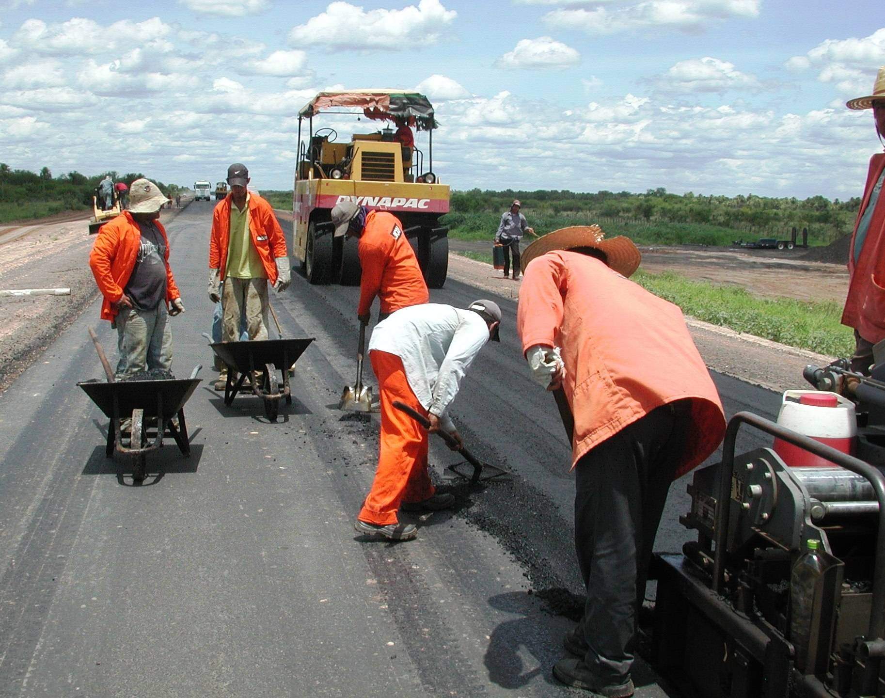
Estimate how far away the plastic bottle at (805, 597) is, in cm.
252.1
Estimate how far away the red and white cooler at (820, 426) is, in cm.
295.7
